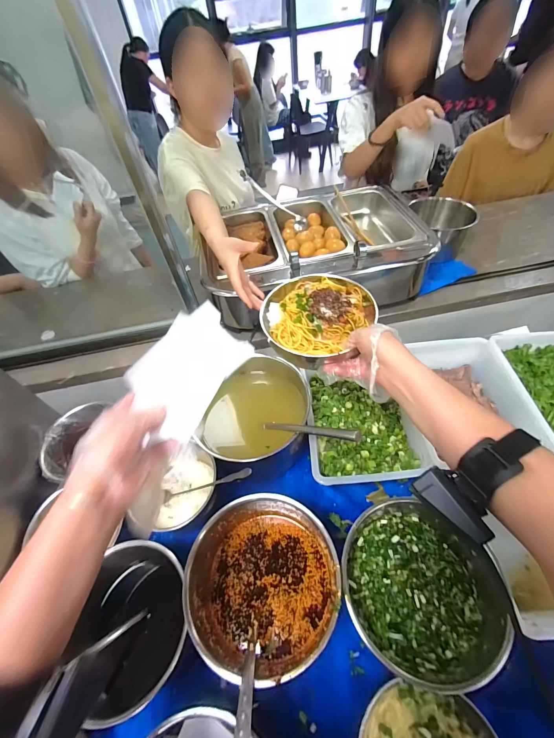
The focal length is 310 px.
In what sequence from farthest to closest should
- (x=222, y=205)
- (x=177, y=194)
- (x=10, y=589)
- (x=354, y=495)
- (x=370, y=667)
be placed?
(x=222, y=205)
(x=177, y=194)
(x=354, y=495)
(x=370, y=667)
(x=10, y=589)

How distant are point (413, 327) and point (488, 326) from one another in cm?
24.1

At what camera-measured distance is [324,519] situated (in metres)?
0.536

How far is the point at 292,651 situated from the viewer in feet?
1.291

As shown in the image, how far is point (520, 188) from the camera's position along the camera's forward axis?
1.147m

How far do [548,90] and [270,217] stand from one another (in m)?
0.939

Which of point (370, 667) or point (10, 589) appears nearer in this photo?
point (10, 589)

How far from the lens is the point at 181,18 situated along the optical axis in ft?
2.421

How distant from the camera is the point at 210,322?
35.5 cm

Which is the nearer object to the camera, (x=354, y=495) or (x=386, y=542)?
(x=386, y=542)

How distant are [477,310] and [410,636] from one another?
966 millimetres

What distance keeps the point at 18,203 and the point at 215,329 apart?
3.238 feet

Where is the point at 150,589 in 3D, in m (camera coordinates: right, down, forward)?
(-0.208, 0.362, 0.511)

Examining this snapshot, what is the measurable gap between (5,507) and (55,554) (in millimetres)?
354

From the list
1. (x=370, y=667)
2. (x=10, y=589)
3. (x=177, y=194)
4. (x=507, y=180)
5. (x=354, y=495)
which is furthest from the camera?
(x=507, y=180)

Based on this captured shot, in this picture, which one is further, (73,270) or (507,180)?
(507,180)

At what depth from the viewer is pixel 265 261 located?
0.787 meters

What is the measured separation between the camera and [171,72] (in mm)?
787

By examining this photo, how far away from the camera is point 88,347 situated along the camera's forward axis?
0.898 m

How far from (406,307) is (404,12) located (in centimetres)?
83.5

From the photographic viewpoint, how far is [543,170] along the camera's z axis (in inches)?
43.73

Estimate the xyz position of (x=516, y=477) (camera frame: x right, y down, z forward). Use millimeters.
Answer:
(193, 88, 251)

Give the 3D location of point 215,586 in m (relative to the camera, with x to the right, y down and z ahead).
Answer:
(-0.087, 0.311, 0.446)
